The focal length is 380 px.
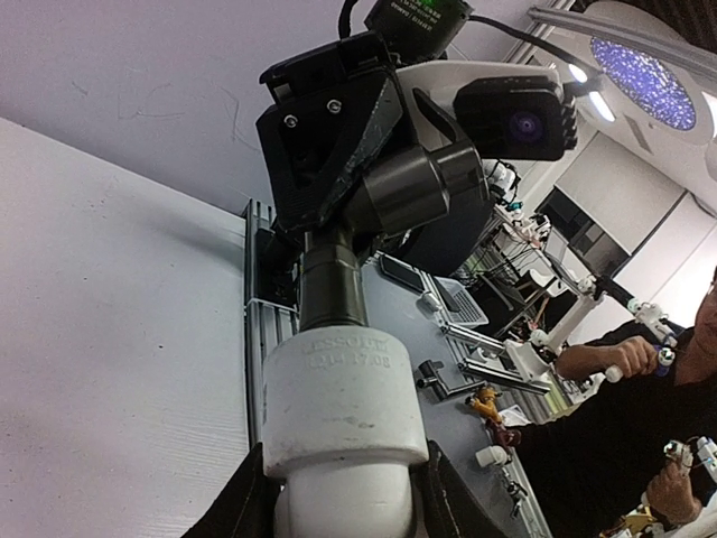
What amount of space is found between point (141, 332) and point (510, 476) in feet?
2.290

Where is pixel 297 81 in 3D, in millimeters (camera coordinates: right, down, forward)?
(-24, -85, 164)

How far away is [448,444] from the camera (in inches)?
24.30

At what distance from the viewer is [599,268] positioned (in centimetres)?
450.6

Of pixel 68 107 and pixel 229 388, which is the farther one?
pixel 68 107

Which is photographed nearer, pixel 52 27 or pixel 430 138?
pixel 430 138

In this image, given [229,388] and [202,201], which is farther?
[202,201]

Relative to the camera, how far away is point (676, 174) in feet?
11.609

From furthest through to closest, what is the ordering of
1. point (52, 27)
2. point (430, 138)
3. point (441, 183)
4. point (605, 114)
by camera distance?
1. point (605, 114)
2. point (52, 27)
3. point (430, 138)
4. point (441, 183)

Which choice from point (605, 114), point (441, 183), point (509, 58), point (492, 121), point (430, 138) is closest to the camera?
point (441, 183)

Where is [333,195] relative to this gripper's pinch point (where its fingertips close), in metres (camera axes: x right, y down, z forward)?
(-0.006, -0.074, 0.032)

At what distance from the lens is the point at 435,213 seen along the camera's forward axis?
0.417 feet

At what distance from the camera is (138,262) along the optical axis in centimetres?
52.5

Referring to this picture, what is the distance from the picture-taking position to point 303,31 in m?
0.627

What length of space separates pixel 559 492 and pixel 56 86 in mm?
1421

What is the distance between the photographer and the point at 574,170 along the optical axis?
517.0 centimetres

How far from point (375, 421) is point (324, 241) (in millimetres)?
66

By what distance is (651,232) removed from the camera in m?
3.876

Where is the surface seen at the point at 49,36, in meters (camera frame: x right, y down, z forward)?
(-0.575, -0.434, 0.485)

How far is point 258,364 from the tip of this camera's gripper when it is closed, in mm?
457

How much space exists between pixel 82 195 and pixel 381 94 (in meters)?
0.615

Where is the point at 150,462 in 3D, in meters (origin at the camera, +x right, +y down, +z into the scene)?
(-0.210, 0.212, 0.329)

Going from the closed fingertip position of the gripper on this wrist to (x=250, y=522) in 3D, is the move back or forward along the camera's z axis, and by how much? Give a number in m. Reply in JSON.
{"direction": "back", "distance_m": 0.033}

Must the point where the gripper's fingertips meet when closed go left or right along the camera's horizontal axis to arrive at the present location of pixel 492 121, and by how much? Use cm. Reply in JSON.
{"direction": "right", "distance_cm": 6.2}

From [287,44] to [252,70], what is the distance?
82 millimetres

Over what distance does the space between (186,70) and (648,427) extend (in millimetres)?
1220

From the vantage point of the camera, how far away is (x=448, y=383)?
75.7 cm
